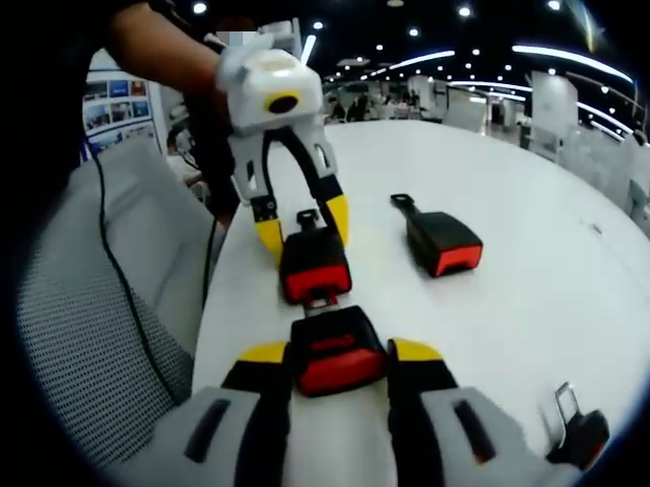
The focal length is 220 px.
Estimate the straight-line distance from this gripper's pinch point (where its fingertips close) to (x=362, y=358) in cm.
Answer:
2.8

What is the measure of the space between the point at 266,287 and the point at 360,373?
4.47 inches

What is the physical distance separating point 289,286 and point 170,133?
7.565 feet

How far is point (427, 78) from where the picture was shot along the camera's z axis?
3.745 metres

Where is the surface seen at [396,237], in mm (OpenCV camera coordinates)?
(67, -12, 217)

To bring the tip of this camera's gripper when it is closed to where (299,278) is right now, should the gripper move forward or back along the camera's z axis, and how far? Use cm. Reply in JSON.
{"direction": "forward", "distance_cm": 2.4}

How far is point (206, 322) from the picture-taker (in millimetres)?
155

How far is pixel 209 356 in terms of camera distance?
0.129 meters

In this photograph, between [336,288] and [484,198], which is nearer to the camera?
[336,288]

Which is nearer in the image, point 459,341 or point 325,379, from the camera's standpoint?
point 325,379

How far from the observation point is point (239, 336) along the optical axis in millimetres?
143

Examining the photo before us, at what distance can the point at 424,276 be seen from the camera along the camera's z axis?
0.170m

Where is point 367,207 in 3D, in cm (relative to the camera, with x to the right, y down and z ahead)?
(4.6, -5.5, 27.6)

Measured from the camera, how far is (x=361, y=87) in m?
4.362

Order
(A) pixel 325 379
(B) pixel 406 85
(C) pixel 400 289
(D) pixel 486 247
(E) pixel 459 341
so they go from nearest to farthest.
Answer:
1. (A) pixel 325 379
2. (E) pixel 459 341
3. (C) pixel 400 289
4. (D) pixel 486 247
5. (B) pixel 406 85

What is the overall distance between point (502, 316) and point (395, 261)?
0.108 meters

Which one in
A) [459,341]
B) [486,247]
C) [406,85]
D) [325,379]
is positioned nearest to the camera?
[325,379]

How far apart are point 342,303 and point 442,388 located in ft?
0.342

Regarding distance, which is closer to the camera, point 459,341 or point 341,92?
point 459,341

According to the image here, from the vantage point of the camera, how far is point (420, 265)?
0.592 ft

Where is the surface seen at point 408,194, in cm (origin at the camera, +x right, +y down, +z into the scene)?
(11.3, -8.2, 29.5)

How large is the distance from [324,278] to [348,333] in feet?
0.167

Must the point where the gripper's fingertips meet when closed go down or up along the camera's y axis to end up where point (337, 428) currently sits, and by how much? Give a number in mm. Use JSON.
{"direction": "down", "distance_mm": 37}

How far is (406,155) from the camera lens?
0.475m

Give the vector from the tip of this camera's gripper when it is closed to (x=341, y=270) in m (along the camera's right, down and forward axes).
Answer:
(0.003, -0.047, 0.027)

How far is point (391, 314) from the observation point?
14.7cm

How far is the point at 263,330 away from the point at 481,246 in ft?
0.604
